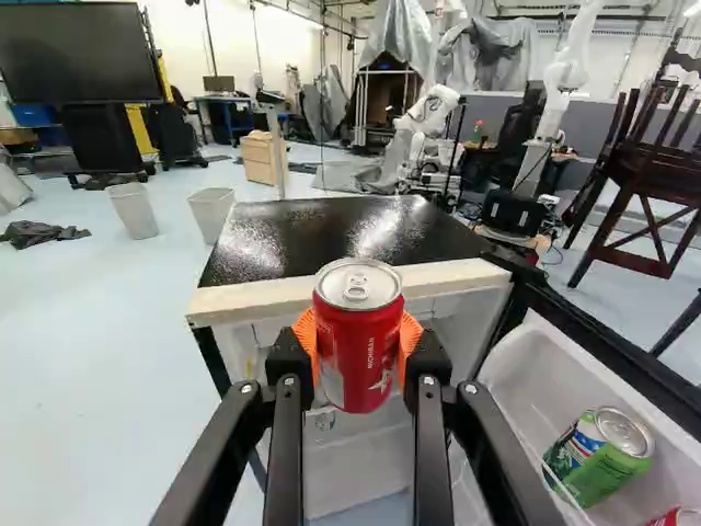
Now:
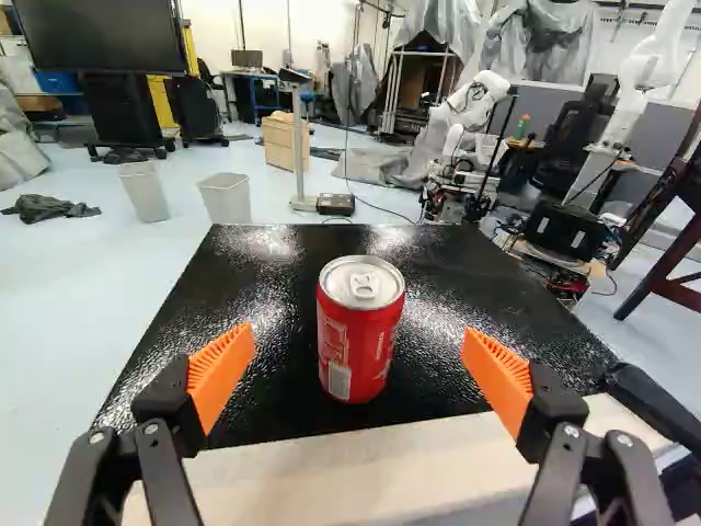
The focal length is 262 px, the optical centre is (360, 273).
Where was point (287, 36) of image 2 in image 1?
[257, 61]
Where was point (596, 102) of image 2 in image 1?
[533, 105]
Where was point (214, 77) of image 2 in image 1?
[187, 103]
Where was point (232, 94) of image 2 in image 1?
[207, 118]
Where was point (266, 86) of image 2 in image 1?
[240, 108]
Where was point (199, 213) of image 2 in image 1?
[190, 226]
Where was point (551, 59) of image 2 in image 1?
[498, 71]
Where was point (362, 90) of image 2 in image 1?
[332, 108]
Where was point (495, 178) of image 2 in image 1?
[456, 176]
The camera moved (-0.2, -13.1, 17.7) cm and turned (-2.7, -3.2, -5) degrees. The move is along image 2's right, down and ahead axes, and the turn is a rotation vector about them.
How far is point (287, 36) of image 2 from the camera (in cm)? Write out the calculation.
Same point in image 1: (257, 61)
Lens distortion: small
With the camera's turn undone = (257, 61) rotated by (2.7, 3.2, 5) degrees = (289, 36)
Parallax in x = 289 - 287 = 2 px, too small to triangulate
Estimated depth ≈ 591.5 cm
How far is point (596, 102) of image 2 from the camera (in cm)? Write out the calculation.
Same point in image 1: (533, 105)
Lens distortion: too large to triangulate
Estimated depth ≈ 161.3 cm
